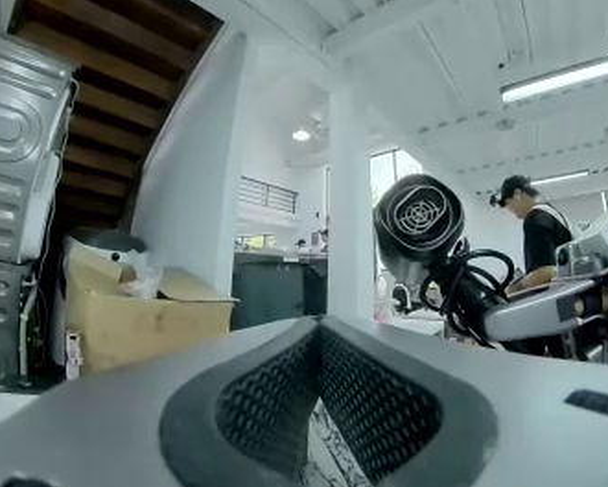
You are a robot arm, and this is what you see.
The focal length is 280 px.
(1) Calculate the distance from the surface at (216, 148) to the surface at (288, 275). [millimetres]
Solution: 912 millimetres
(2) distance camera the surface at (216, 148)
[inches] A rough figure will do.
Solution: 59 inches
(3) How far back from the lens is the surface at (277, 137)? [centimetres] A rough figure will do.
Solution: 431 centimetres
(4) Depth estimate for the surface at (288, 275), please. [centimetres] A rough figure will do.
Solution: 182 centimetres
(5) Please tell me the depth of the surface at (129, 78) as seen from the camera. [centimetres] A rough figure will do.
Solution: 154 centimetres
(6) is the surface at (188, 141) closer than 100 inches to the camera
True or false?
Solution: True
